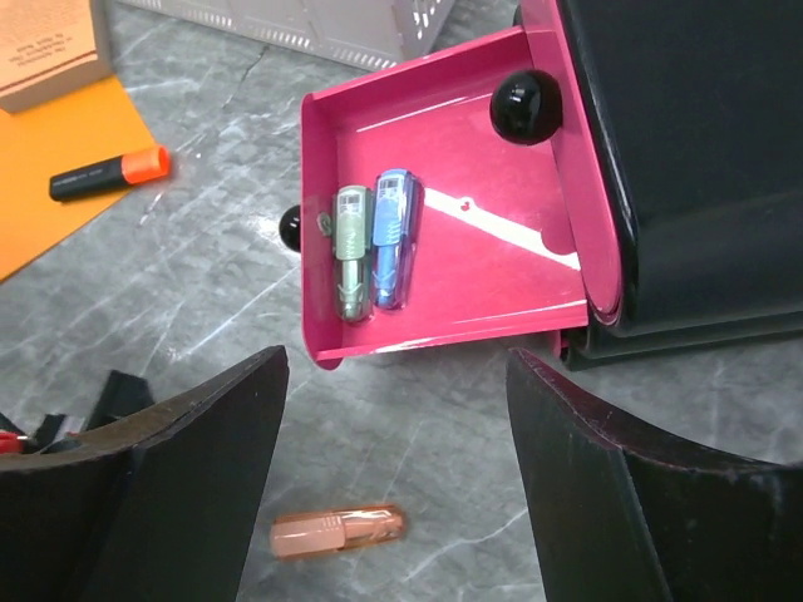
After exchanging the two side halves of this picture, would the right half contain the orange cap near (148, 163)? -> Yes.
Which direction in the camera image, right or left, would you advise sending the gripper so it ends up farther from the orange cap near (148, 163)? -> Right.
Should someone push the black-and-orange marker near (121, 172) rightward, as the camera sees it, to bring it within the gripper's reach? -> Yes.
A tight bounding box around the highlighter near (314, 533) must grow to also include the black-and-orange marker near (121, 172). Which side edge has to be pushed outward, the left or right one? -> Left.
